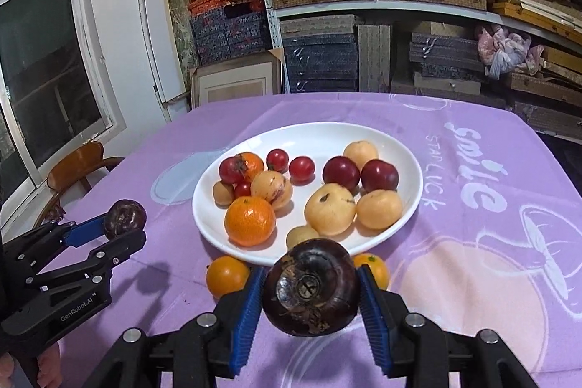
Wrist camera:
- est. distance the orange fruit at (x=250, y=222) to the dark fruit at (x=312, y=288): 12.8 cm
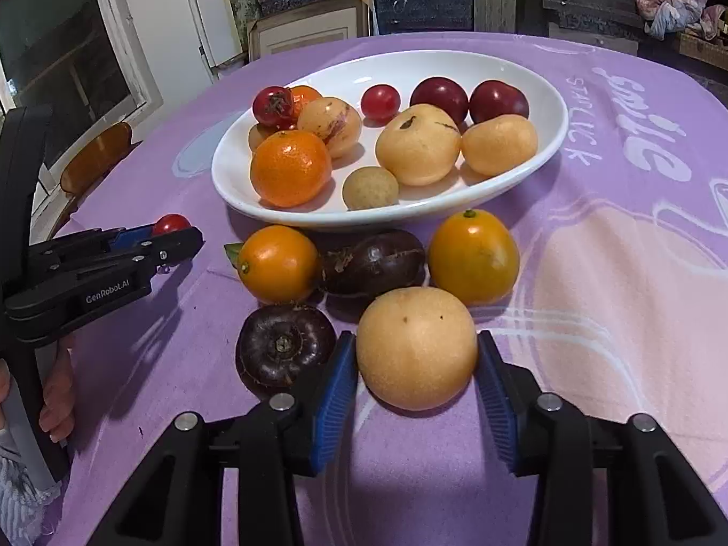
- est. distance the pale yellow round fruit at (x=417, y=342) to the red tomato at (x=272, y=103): 19.3 cm
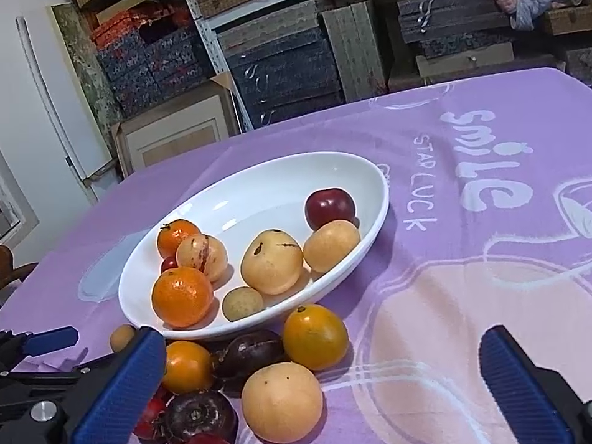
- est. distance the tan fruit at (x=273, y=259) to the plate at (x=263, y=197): 17.5 cm
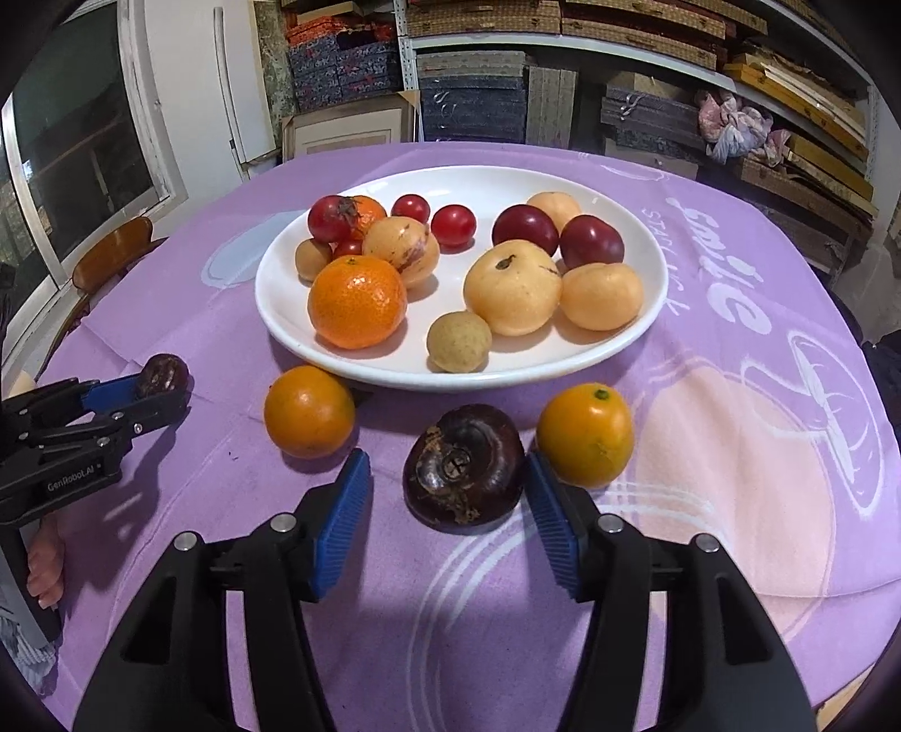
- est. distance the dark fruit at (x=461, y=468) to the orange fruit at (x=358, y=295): 8.5 cm
